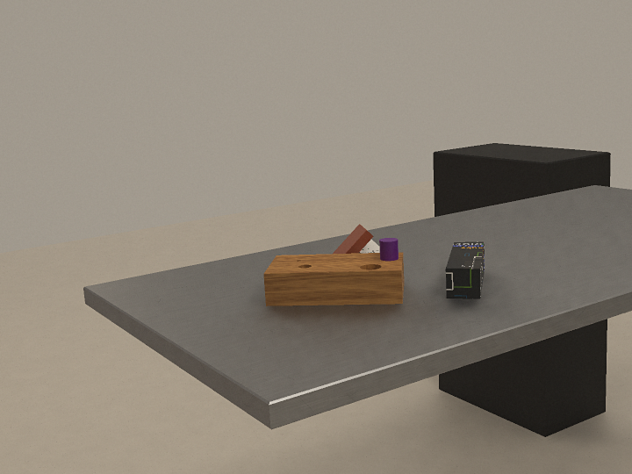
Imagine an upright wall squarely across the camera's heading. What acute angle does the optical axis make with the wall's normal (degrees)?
about 12 degrees

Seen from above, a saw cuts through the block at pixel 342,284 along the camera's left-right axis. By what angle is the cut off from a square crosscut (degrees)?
about 82 degrees

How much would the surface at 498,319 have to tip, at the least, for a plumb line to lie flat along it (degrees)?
about 90 degrees

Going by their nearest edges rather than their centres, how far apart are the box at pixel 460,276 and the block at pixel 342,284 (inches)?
about 2.3 inches

